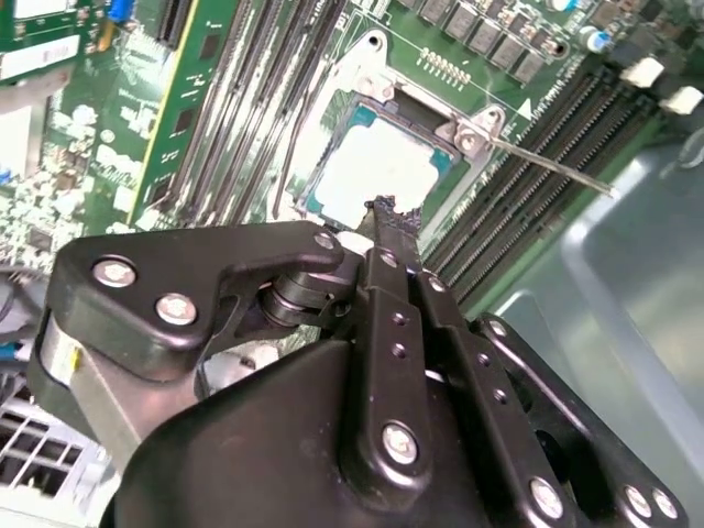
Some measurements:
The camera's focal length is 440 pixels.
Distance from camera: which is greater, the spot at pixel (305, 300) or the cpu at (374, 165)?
The cpu at (374, 165).

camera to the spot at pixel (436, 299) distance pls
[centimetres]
About 11.7 centimetres.

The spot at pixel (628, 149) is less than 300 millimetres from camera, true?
Yes.

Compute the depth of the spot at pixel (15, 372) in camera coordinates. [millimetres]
About 255 millimetres.

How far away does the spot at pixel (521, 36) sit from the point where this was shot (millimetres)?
About 159 millimetres.

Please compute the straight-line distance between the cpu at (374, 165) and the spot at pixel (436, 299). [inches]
About 3.3 inches.

